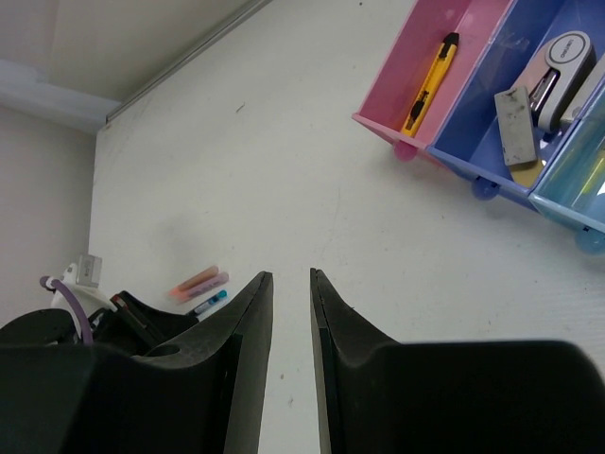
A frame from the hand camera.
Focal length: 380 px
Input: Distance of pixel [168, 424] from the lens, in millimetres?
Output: 55 mm.
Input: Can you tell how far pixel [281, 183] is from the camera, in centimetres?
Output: 45.1 cm.
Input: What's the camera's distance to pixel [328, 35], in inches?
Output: 17.2 in.
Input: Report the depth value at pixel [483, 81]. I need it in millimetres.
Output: 264 mm.
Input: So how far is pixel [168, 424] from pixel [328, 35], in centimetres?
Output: 46.3 cm.
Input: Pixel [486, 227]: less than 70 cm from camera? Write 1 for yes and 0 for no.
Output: 1
